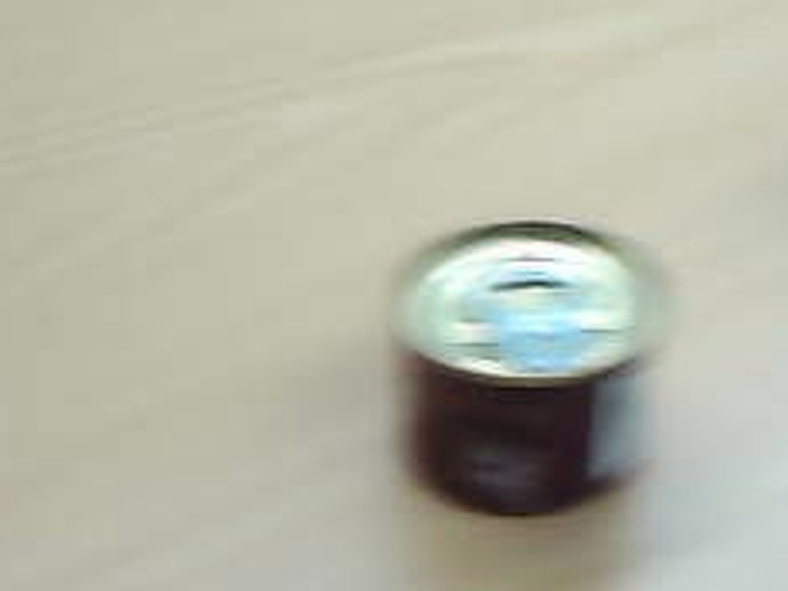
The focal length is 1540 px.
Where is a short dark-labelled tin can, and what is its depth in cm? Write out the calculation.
Location: (528, 320)
Opposite edges: (529, 222), (529, 511)
Span in the image = 511 − 222 = 289 px
Real span ≈ 6.3 cm
Depth = focal length × real span ÷ span in the image = 1540 × 6.3 ÷ 289 = 33.6 cm
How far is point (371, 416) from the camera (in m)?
0.345
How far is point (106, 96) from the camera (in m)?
0.466
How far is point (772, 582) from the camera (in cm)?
30.6
